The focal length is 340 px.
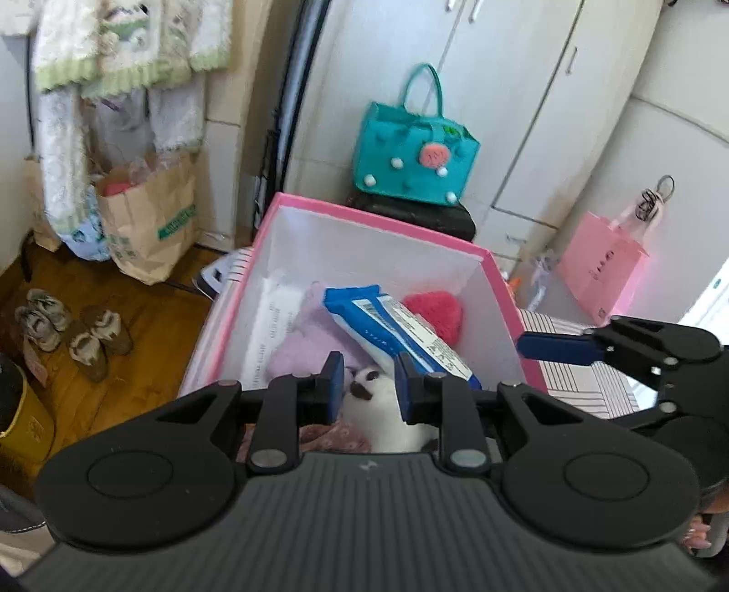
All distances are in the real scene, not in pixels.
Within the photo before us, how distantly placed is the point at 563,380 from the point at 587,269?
0.736 m

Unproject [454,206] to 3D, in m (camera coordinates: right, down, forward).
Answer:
(0.254, -0.218, 0.946)

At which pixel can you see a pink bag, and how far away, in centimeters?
[602,269], 86.5 centimeters

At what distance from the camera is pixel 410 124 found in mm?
748

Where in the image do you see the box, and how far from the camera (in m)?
(378, 223), 0.293 m

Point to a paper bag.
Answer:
(151, 219)

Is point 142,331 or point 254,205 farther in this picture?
point 254,205

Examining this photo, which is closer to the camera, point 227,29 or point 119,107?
point 227,29

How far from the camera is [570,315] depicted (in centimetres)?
103.1

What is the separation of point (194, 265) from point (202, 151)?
41.9 centimetres

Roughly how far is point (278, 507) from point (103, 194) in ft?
3.402

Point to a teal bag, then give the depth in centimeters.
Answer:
(415, 155), 78.2 centimeters

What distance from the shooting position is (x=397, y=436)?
19.8 centimetres

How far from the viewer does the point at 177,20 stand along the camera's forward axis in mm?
522

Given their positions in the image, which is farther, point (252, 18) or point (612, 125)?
point (612, 125)

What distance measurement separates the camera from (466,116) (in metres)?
0.886

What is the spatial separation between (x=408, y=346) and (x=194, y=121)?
100.3 centimetres

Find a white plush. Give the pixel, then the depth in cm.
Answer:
[378,396], 20.7 cm

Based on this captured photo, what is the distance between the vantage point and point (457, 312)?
12.90 inches

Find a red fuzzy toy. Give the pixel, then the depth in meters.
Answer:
[438,314], 0.322 meters

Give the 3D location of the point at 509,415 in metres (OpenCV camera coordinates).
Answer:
(0.039, 0.036, 0.081)

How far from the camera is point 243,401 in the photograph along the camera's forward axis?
91 millimetres

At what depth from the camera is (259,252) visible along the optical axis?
0.750ft
